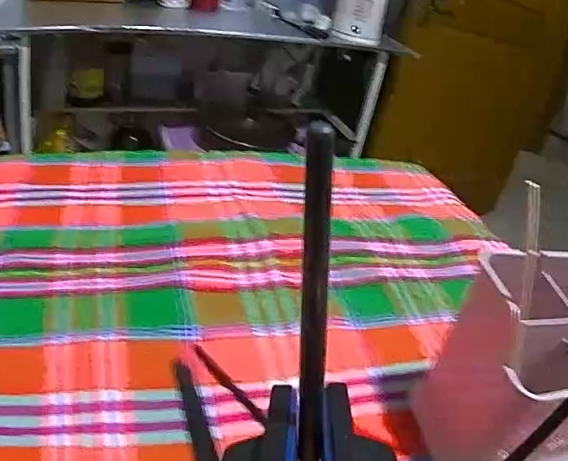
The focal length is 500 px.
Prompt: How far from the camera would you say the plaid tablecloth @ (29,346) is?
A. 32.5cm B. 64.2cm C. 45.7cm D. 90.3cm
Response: A

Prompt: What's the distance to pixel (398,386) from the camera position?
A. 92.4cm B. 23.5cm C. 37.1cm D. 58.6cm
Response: C

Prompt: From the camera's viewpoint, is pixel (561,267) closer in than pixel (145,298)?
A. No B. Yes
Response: B

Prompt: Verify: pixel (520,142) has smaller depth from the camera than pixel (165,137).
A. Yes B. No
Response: B

